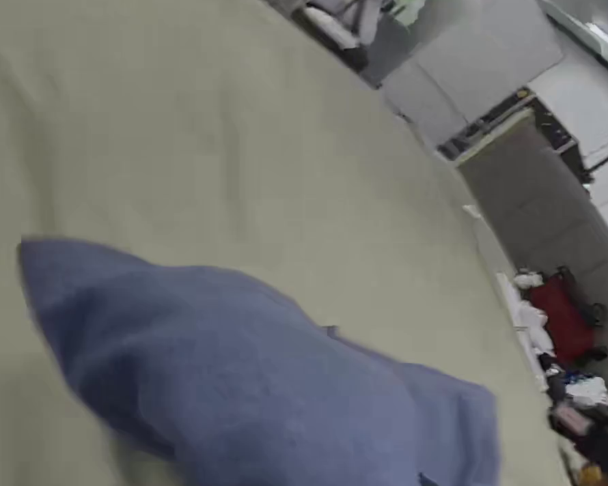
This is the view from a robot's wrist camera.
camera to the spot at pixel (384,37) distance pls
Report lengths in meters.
Around 3.397 meters.
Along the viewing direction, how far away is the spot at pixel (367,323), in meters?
Close to 0.342 meters.
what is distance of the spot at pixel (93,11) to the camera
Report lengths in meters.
The camera is 0.315 meters from the spot at pixel (93,11).
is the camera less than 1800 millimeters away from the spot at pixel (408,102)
nope
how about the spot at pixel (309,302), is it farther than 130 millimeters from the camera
yep
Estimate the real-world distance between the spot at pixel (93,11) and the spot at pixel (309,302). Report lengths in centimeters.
I get 35.8 centimeters.
